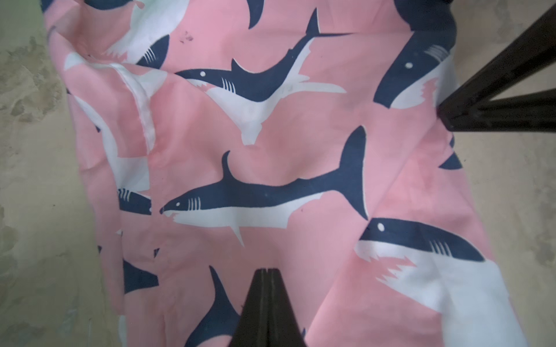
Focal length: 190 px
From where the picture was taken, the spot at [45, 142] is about 167 mm away.
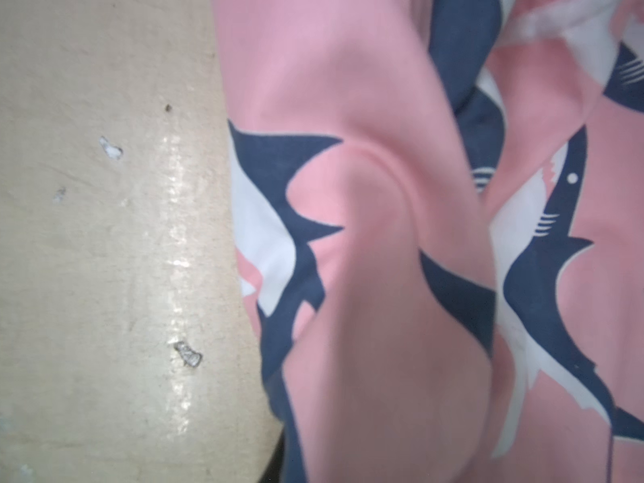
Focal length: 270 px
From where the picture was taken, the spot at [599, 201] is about 125 mm away.
